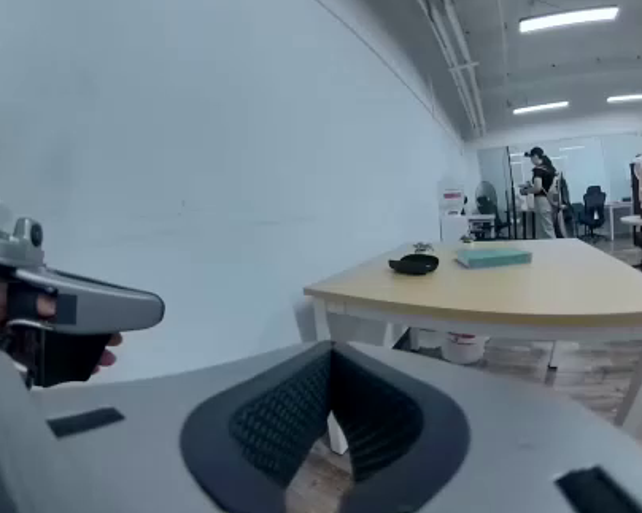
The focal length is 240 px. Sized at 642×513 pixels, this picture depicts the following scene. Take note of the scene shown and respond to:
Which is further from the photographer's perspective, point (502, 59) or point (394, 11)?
point (502, 59)

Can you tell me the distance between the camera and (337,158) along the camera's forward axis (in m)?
1.050

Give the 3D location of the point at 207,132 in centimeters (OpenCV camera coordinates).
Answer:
(-32.5, -33.9, 58.0)

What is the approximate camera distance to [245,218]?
0.700 m

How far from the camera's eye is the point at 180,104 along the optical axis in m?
0.509

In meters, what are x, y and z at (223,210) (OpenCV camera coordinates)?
(-0.278, -0.125, 0.642)

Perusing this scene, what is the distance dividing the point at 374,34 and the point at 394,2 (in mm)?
1171

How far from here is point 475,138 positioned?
14.184 ft

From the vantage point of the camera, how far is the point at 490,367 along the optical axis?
1263mm

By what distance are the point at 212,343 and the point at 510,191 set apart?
4.003 m

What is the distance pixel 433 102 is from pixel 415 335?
122.97 inches

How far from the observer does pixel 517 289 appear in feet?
1.706

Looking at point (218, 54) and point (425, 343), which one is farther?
point (425, 343)

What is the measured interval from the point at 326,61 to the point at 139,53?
35.39 inches

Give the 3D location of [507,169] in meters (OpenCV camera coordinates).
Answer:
(2.723, -1.193, 2.755)

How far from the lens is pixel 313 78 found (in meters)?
0.897

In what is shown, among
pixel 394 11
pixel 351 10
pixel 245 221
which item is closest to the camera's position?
pixel 245 221

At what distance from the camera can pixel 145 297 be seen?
137 millimetres

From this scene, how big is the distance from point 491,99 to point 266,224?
5.899 meters

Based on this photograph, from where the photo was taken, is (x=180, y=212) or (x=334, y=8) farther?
(x=334, y=8)

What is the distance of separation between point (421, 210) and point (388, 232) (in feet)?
2.669

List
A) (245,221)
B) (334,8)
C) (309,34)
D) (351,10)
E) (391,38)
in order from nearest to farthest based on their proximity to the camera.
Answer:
(245,221) → (309,34) → (334,8) → (351,10) → (391,38)

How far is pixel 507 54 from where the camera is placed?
2487 mm
